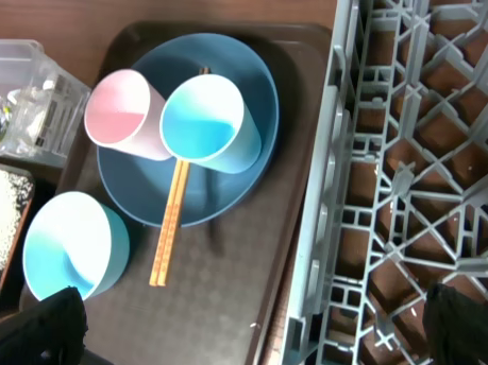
Left or right of the gripper: the brown serving tray near 180,332? Reply in plain English. Answer: Left!
Determine the lateral and vertical displacement of the end effector required to align it with the grey rack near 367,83 in the end effector's frame. Reply in plain English. Answer: The offset is 10.9 centimetres right and 2.9 centimetres up.
How far forward along the gripper's pointing direction does the light blue cup near 76,248 sit relative to the gripper's fingertips? Reply in plain English. Answer: 27.0 centimetres.
Sideways distance, fingertips to the light blue cup near 76,248? Reply in plain English. Answer: Close to 20.5 centimetres left.
